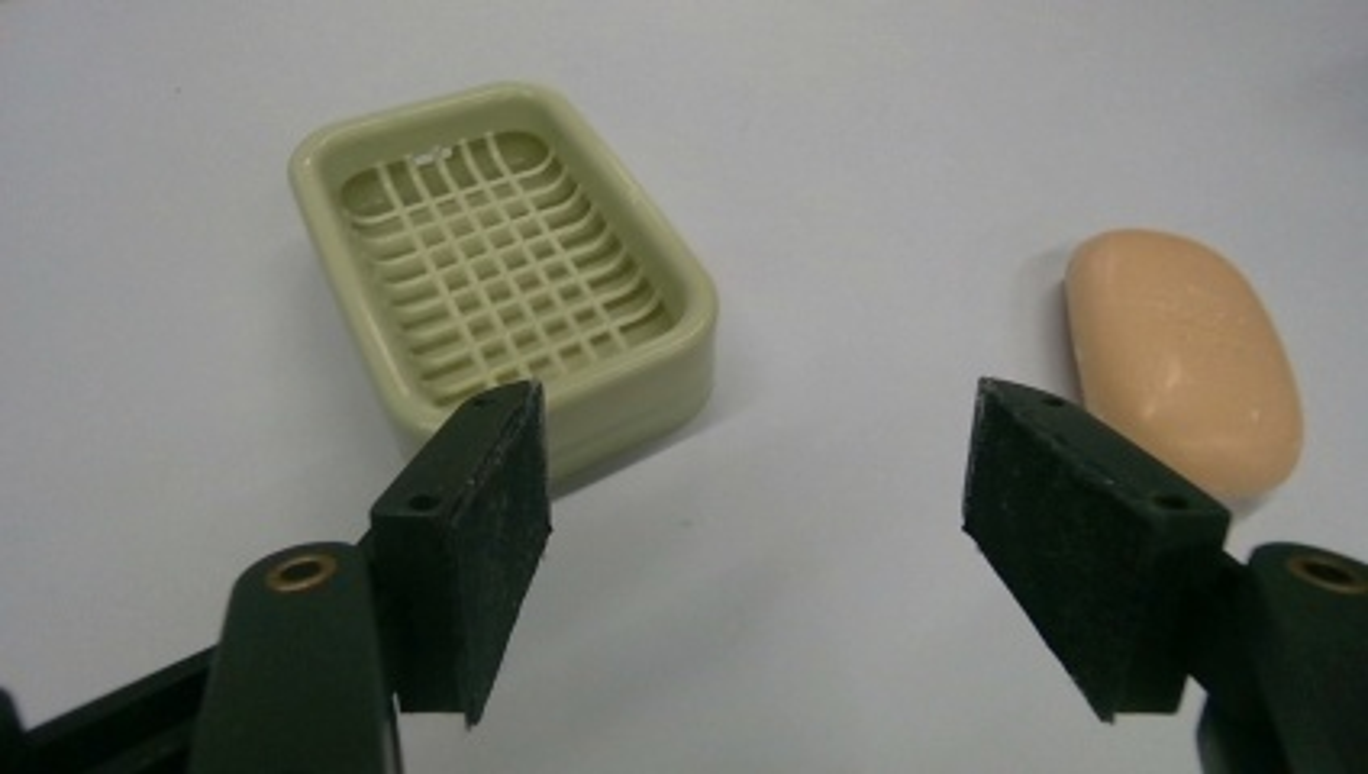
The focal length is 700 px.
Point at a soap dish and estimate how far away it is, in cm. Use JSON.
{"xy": [501, 266], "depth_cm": 19.9}
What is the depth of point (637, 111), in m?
0.272
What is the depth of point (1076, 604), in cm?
7.8
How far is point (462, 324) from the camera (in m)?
0.185
